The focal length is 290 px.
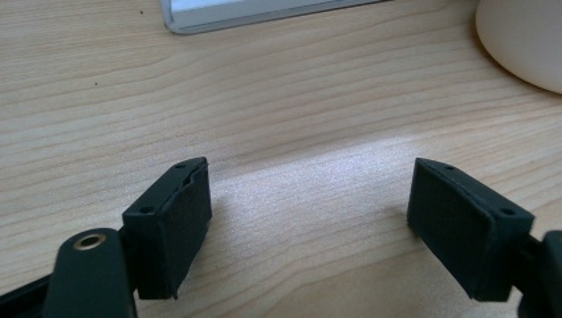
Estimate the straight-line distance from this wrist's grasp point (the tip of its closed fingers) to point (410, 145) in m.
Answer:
0.046

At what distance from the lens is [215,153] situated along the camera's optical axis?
0.384 feet

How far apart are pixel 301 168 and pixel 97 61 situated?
0.384 feet

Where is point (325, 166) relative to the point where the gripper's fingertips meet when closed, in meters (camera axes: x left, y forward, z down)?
(-0.008, 0.001, -0.005)

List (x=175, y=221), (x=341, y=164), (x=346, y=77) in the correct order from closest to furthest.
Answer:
1. (x=175, y=221)
2. (x=341, y=164)
3. (x=346, y=77)

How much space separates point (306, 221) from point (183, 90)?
83 millimetres

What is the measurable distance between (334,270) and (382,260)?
0.66 inches

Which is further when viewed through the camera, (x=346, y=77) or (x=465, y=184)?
(x=346, y=77)

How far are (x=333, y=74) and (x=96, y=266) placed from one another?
121 millimetres

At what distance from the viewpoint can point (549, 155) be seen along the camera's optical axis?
11.7 cm

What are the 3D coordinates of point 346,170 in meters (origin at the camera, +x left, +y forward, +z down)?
(-0.026, 0.113, 0.004)

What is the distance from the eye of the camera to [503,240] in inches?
2.38

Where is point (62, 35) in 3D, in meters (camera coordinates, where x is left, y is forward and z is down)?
(0.117, 0.153, -0.067)

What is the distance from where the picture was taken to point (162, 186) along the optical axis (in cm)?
7.1

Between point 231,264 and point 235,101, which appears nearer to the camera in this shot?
point 231,264

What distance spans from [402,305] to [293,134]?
73mm

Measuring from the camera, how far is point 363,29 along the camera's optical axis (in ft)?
0.510

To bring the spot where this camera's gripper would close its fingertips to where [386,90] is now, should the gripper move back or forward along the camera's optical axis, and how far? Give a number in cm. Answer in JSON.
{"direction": "forward", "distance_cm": 2.0}

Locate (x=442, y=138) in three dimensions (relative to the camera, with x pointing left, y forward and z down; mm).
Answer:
(-68, 121, -9)

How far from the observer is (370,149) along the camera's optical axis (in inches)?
4.65

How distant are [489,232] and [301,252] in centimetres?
5.5

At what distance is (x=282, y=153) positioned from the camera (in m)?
0.117

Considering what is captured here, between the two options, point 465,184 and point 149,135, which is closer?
point 465,184

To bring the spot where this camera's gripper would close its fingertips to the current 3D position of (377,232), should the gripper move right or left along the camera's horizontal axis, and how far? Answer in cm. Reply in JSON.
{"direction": "right", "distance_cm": 2.4}

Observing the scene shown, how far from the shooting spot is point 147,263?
0.061 metres

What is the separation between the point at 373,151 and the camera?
0.117 meters

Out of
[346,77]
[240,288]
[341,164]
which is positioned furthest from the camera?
[346,77]
